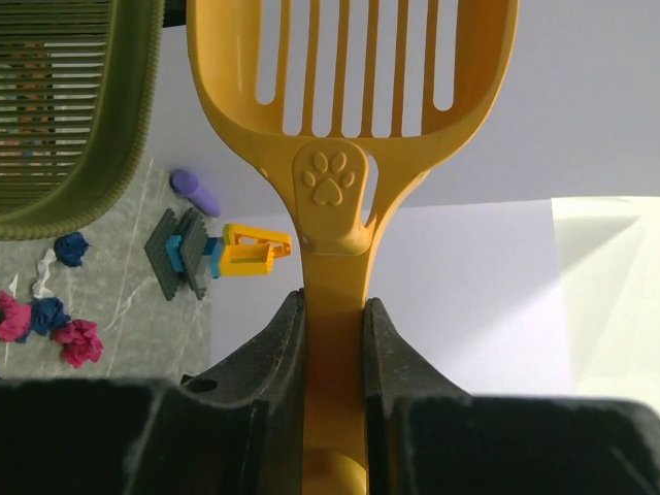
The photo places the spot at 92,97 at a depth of 19 centimetres.
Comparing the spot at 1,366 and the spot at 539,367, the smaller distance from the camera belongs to the spot at 1,366.
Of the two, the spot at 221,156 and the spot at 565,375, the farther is the spot at 565,375.
